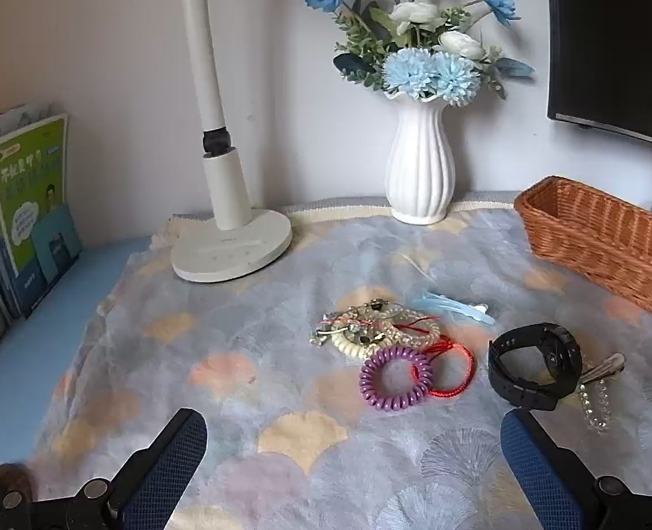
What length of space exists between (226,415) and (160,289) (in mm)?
210

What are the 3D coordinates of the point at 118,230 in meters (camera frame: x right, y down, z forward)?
(-0.363, -0.069, 0.541)

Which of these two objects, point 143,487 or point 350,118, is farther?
point 350,118

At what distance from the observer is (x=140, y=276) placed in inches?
16.32

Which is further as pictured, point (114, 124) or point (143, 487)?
point (114, 124)

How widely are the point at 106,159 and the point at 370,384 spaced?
529 mm

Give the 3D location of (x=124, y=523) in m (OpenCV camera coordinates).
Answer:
(-0.045, 0.052, 0.051)

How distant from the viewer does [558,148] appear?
0.477 meters

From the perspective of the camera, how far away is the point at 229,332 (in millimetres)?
303

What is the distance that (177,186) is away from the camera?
0.511 metres

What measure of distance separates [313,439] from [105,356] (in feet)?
0.741

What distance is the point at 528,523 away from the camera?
0.131 m

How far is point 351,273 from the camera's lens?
364 millimetres

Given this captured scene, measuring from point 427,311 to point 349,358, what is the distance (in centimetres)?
8.7

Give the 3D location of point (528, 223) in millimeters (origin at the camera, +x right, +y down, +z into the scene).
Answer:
(218, -50, 337)

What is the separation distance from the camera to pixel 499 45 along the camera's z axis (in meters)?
0.399

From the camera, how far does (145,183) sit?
0.506 metres

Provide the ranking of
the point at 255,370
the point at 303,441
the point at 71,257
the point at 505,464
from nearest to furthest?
the point at 505,464 → the point at 303,441 → the point at 255,370 → the point at 71,257

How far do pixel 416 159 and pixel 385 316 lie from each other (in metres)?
0.208

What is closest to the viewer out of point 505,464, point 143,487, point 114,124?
point 143,487

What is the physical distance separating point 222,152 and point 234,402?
0.980 ft

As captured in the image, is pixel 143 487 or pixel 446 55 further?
pixel 446 55

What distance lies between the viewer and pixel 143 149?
0.478 meters
